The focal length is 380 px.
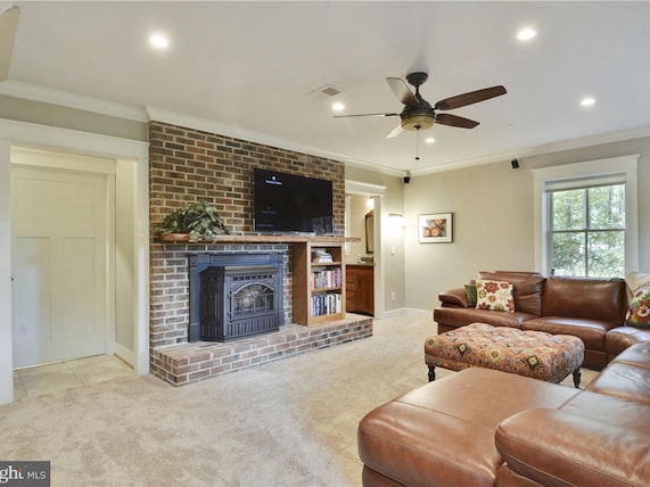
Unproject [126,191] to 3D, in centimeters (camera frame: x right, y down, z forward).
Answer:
(-203, -53, 396)

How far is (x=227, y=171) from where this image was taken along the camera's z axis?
416 centimetres

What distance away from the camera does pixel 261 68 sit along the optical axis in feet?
9.10

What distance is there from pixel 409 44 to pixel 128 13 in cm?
165

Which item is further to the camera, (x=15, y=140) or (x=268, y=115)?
(x=268, y=115)

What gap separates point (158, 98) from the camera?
332cm

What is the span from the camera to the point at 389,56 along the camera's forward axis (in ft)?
8.40

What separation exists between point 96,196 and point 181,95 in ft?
6.03

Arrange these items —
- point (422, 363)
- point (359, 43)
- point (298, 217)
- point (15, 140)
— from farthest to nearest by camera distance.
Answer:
point (298, 217)
point (422, 363)
point (15, 140)
point (359, 43)

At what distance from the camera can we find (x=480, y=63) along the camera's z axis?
2.66 metres

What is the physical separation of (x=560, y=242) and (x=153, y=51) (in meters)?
4.98

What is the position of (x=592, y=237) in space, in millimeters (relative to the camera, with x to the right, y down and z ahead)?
(3312, -77, 4609)

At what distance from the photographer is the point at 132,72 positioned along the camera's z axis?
2.83 meters

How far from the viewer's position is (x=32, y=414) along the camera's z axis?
2.74m

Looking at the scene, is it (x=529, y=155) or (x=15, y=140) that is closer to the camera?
(x=15, y=140)

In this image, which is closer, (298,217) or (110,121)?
(110,121)

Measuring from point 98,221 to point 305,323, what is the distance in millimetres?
2598

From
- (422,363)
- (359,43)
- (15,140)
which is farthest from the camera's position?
(422,363)

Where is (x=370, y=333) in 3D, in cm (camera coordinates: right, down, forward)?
(59, 117, 490)

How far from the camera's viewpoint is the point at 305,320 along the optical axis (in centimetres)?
450

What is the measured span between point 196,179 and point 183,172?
141 millimetres

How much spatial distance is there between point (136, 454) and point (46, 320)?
2614 mm

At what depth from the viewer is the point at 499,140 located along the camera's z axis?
4.62 m
